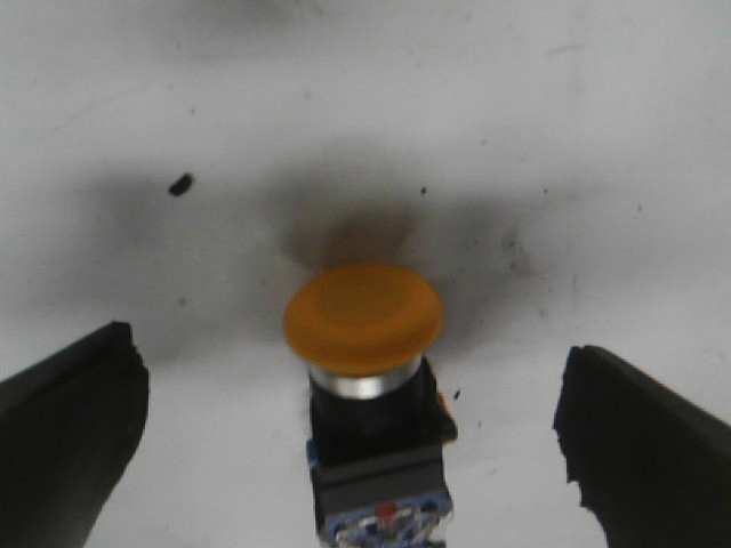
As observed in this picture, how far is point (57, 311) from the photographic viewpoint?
0.456ft

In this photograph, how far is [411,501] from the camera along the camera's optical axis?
0.446ft

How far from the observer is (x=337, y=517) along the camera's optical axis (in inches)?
5.28

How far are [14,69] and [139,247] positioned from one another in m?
0.046

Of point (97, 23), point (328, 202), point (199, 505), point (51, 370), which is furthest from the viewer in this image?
point (199, 505)

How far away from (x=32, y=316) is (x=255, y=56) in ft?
0.274

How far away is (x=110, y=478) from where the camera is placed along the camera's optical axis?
0.086m

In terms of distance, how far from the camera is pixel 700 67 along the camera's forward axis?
144mm

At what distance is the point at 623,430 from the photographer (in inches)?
3.23

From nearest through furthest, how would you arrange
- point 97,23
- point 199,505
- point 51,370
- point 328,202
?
1. point 51,370
2. point 97,23
3. point 328,202
4. point 199,505

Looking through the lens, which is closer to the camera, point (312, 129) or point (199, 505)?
point (312, 129)

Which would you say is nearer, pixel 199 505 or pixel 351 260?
pixel 351 260

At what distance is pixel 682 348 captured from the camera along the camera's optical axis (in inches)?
6.97

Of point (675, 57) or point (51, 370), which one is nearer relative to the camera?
point (51, 370)

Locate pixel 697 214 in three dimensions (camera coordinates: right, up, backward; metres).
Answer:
(0.094, 0.010, -0.160)

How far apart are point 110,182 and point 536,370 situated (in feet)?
0.423

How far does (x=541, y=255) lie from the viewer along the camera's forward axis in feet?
0.513

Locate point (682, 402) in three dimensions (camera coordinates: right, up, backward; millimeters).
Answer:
(42, -21, -76)

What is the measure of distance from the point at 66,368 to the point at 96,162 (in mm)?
67

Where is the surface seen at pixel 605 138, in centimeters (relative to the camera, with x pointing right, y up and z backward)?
(6.2, 2.9, -14.7)

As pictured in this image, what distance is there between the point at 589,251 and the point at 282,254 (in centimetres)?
8.6

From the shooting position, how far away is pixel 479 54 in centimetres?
13.3

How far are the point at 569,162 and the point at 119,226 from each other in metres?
0.114
